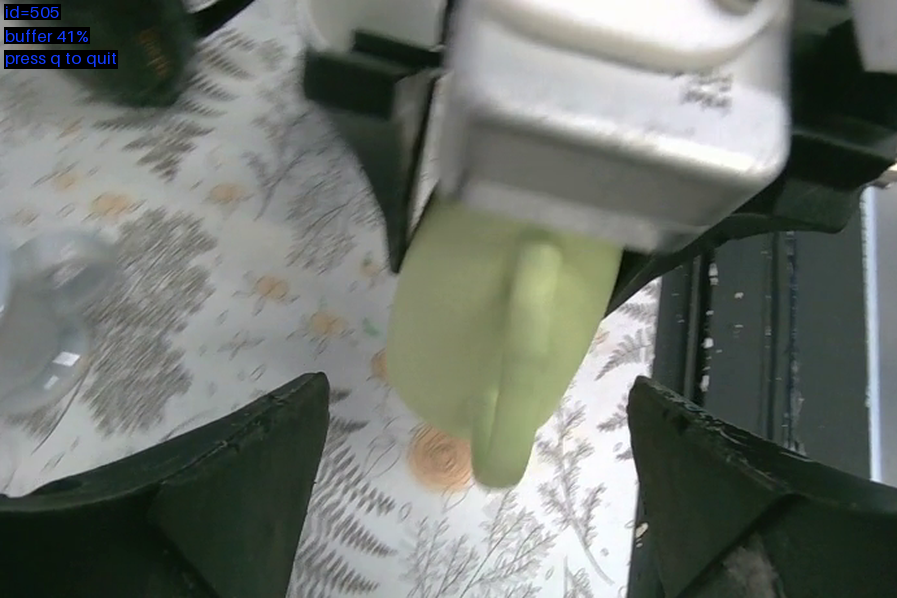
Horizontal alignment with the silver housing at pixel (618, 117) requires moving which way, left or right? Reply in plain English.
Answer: The side of the gripper that the silver housing at pixel (618, 117) is on is the right.
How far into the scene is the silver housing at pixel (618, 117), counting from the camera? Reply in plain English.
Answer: Measured from the camera, the silver housing at pixel (618, 117) is 6.1 cm away.
